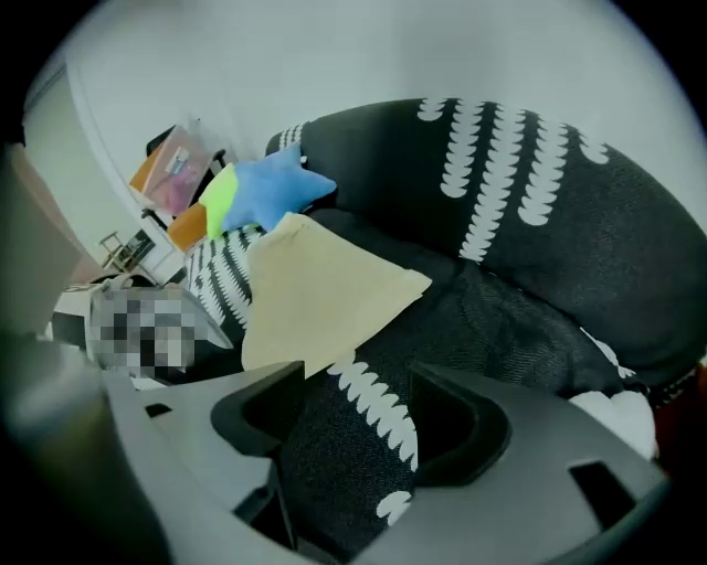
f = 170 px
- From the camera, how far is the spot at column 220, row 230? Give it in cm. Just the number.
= 52.4
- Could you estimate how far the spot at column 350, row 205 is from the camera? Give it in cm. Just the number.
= 43.9
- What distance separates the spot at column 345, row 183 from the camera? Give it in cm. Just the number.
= 41.3
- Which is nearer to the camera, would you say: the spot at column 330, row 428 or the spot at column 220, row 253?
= spot at column 330, row 428
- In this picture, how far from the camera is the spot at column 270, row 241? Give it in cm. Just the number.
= 39.5
